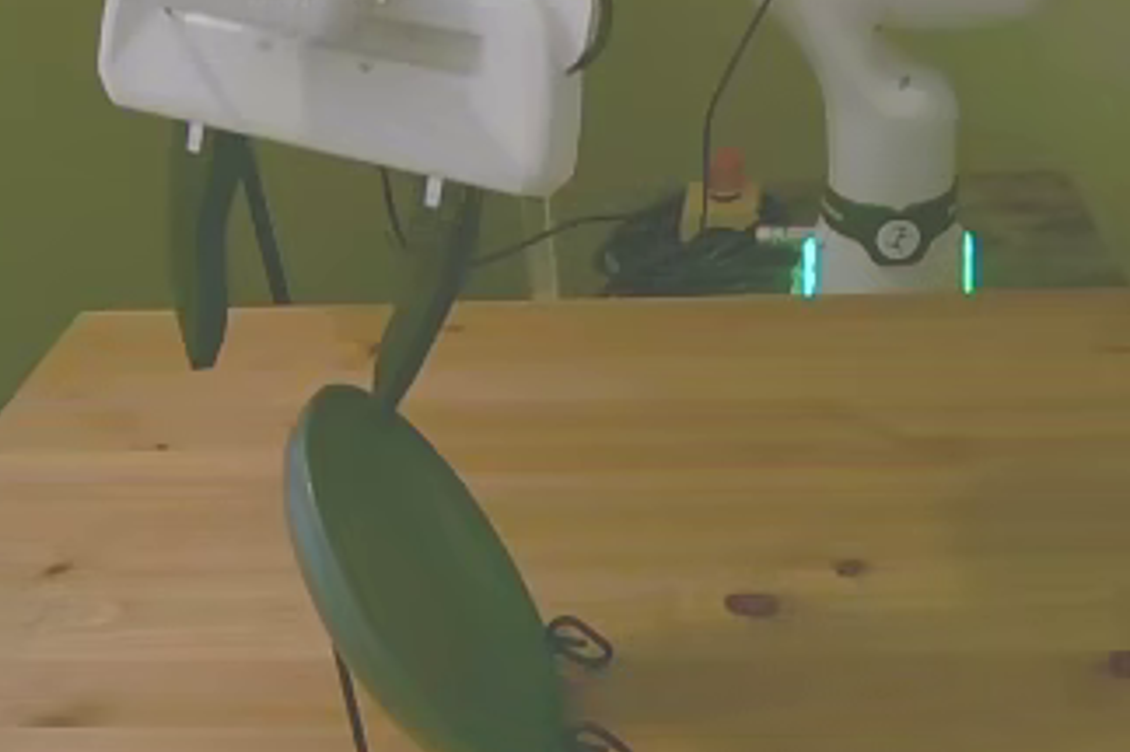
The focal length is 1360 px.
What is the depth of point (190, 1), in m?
0.534
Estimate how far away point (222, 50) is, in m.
0.530
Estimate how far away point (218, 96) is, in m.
0.533
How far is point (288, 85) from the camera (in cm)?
52.3
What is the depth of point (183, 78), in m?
0.537
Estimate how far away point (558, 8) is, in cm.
50.1
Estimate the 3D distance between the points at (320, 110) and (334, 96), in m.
0.008
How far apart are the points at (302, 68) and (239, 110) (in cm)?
3.3
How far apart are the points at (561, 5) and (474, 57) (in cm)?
3.8
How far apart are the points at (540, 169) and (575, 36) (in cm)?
5.1
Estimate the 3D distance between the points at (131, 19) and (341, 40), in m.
0.094
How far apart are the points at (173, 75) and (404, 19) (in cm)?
10.3
